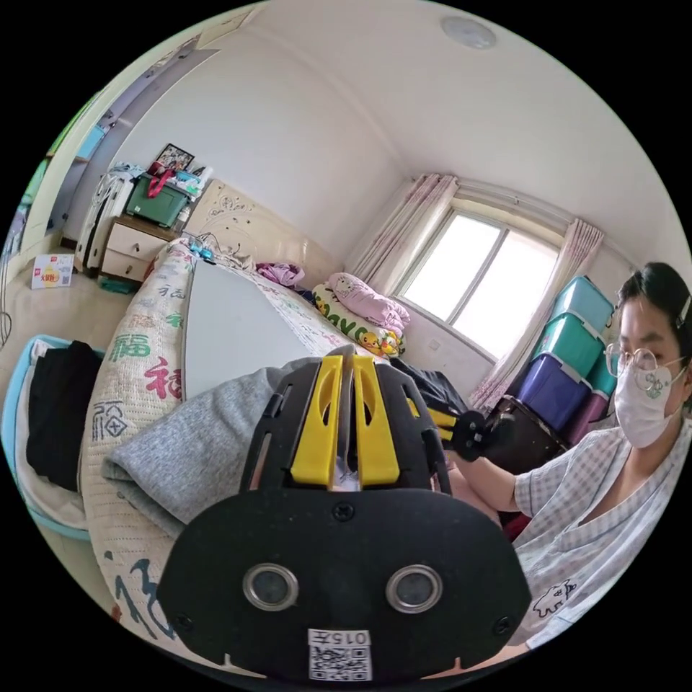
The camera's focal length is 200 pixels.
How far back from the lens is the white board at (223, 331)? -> ~0.50 m
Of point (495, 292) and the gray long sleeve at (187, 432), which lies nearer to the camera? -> The gray long sleeve at (187, 432)
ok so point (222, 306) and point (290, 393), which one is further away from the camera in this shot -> Point (222, 306)
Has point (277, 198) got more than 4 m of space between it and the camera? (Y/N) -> N
